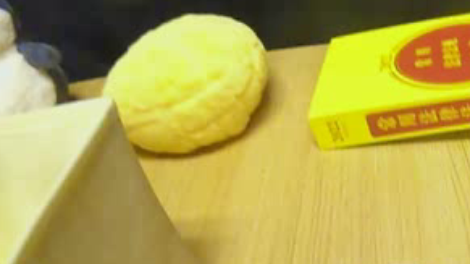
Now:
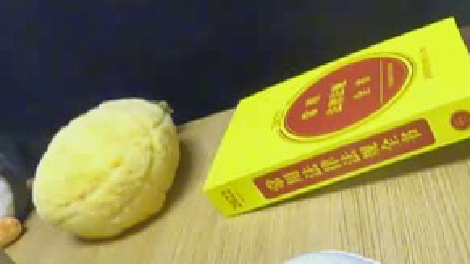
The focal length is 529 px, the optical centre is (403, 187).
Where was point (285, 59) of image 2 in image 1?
[350, 9]
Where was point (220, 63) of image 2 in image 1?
[296, 4]
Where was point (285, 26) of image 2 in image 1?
out of view
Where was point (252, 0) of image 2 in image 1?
out of view
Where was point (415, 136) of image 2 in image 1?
out of view
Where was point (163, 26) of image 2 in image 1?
out of view
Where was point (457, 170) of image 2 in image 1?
out of view
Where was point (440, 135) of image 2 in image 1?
out of view
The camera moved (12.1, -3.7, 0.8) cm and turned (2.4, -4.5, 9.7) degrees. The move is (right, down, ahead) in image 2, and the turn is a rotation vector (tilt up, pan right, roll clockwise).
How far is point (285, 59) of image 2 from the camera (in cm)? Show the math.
In image 1: (350, 9)
Lens distortion: too large to triangulate
Depth ≈ 70.5 cm
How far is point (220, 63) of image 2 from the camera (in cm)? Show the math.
In image 1: (296, 4)
Lens distortion: too large to triangulate
Depth ≈ 70.6 cm
